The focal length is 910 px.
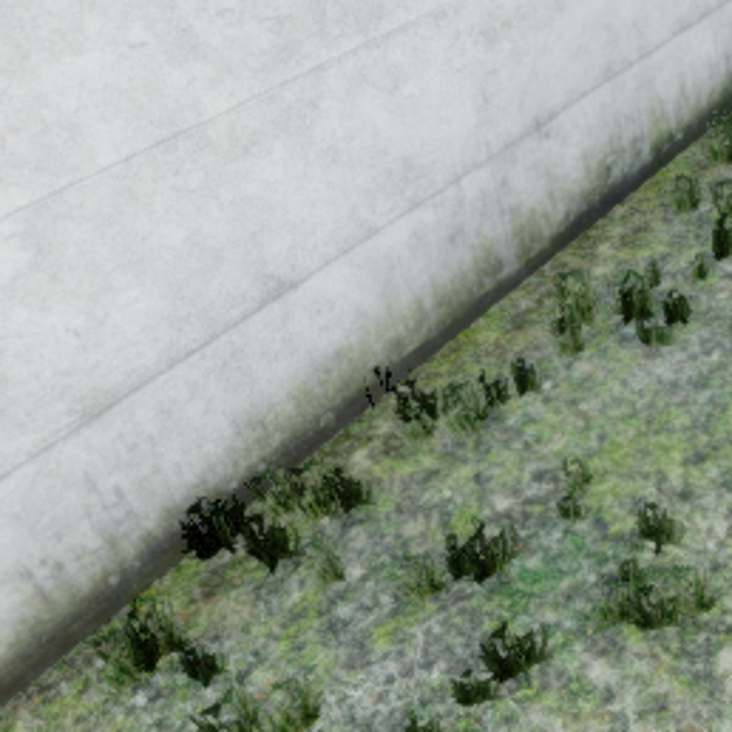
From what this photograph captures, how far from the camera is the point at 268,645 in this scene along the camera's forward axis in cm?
587

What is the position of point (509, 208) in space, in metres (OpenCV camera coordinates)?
(1.24, -1.36, 7.60)

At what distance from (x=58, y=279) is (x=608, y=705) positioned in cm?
371

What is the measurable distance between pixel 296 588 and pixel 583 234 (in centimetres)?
418

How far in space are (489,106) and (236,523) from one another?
11.7 ft

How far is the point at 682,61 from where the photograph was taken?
8596 millimetres

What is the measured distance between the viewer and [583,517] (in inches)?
227

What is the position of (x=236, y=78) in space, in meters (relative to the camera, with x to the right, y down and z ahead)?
(-0.76, -1.79, 5.66)

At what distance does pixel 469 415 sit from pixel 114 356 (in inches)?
91.2

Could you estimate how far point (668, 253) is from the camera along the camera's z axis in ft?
25.3

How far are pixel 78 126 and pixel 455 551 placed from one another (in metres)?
3.23

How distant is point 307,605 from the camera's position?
19.7 feet

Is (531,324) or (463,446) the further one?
(531,324)

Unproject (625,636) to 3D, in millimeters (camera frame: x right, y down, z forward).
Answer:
(1449, 1459, 5077)

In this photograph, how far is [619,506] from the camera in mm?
5760

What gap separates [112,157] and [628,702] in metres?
4.03

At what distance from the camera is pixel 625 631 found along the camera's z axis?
5.10 metres

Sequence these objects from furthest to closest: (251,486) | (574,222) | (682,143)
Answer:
(682,143)
(574,222)
(251,486)

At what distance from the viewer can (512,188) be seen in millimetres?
7552

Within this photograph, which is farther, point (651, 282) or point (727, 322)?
point (651, 282)

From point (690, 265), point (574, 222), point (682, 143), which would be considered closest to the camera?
point (690, 265)

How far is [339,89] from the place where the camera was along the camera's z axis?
6139mm

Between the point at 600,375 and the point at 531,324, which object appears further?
the point at 531,324
